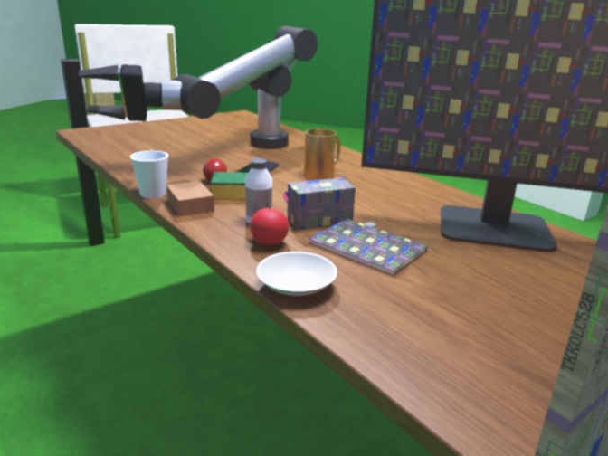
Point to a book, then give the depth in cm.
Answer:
(368,246), 94.6 cm

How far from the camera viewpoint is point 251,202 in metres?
1.025

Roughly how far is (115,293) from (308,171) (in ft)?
3.359

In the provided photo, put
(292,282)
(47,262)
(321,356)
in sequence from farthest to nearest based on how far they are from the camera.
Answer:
1. (47,262)
2. (292,282)
3. (321,356)

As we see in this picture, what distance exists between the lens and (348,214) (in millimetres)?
1058

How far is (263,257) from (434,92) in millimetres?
445

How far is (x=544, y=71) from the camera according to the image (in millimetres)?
920

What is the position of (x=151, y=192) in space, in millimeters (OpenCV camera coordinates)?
(-328, -77, 1146)

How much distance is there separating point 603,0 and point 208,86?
31.71 inches

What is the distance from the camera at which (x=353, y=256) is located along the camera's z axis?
91.7 cm

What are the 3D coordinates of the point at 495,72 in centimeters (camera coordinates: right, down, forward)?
(34.9, -28.4, 94.0)

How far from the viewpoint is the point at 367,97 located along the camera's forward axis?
1012 mm

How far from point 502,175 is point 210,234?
1.896 ft

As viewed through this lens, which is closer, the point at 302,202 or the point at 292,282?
the point at 292,282

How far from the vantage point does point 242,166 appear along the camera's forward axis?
138.1cm

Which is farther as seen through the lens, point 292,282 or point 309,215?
point 309,215

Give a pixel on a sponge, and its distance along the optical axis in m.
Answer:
[228, 185], 1.149 m

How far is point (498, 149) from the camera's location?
99.3 centimetres

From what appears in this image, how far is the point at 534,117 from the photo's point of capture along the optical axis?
955mm

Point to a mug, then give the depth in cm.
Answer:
(320, 154), 126.0 cm

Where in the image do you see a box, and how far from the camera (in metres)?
[190,198], 1.064 metres
